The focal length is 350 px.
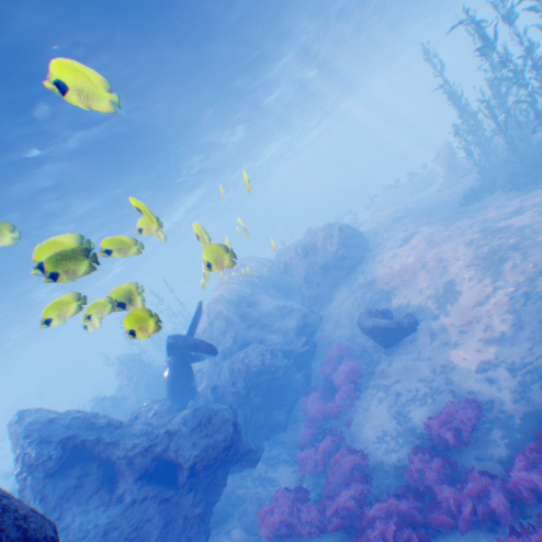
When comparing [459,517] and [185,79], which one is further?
[185,79]

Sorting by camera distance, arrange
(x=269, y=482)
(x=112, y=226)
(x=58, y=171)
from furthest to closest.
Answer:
(x=112, y=226) > (x=58, y=171) > (x=269, y=482)

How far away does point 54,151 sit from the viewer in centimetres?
1477

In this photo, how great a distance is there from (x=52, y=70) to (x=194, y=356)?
35.3ft

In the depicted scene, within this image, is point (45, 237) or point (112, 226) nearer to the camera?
point (45, 237)

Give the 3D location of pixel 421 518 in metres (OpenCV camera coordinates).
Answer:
(3.25, 5.33, 7.04)

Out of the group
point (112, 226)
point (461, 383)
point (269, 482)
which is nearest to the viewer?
point (461, 383)

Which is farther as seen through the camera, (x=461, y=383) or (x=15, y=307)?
(x=15, y=307)

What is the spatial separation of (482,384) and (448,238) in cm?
689

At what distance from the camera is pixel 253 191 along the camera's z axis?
57.8 meters

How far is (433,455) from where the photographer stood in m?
8.45

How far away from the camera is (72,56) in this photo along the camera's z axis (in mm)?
11415

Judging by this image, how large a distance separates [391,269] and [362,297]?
72.6 inches

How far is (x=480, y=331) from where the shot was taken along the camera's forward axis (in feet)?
33.1

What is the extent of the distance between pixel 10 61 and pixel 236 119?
16223 millimetres

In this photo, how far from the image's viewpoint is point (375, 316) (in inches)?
517

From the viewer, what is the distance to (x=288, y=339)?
16.9 m

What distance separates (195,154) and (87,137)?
35.5 ft

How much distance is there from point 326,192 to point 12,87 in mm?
48406

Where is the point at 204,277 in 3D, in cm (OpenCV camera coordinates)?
(-178, 20, 956)

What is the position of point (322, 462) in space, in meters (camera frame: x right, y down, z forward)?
(1.67, 6.26, 10.91)

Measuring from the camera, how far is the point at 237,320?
17.8 meters

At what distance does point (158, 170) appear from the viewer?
77.8ft
